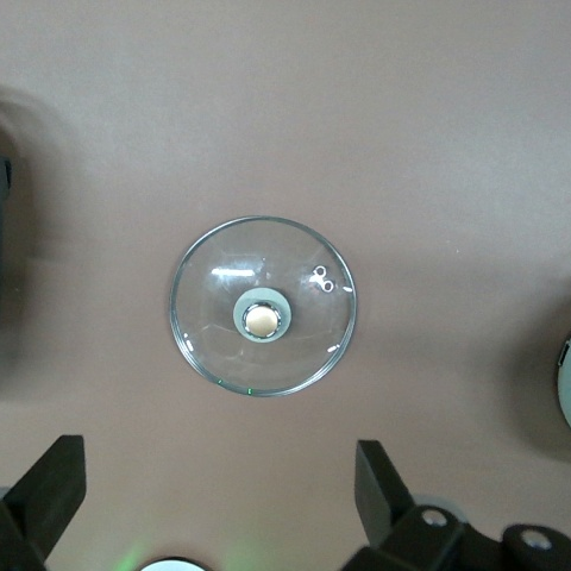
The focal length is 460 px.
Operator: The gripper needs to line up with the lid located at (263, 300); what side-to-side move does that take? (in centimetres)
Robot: 2.6 cm to the right
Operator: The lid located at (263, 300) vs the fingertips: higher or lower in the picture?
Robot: higher
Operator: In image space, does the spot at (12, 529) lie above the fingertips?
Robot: no
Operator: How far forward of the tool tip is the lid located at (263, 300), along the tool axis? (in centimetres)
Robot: roughly 39.9 cm
